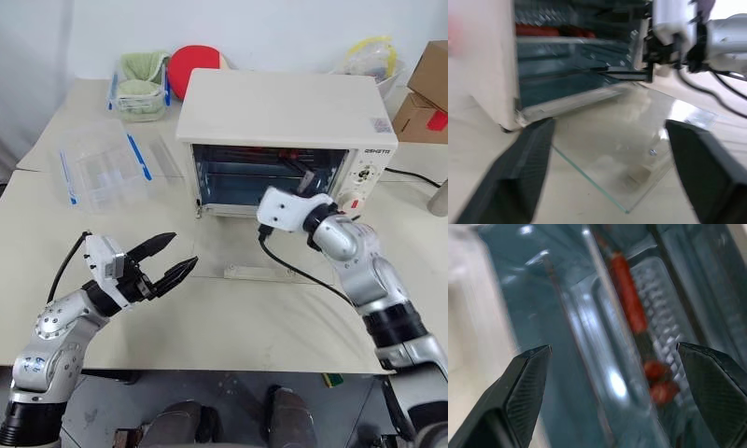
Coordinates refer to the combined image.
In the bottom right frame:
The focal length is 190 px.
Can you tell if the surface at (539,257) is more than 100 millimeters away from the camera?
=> yes
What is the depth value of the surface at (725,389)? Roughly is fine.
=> 65 millimeters
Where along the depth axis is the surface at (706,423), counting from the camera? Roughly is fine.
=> 73 millimeters
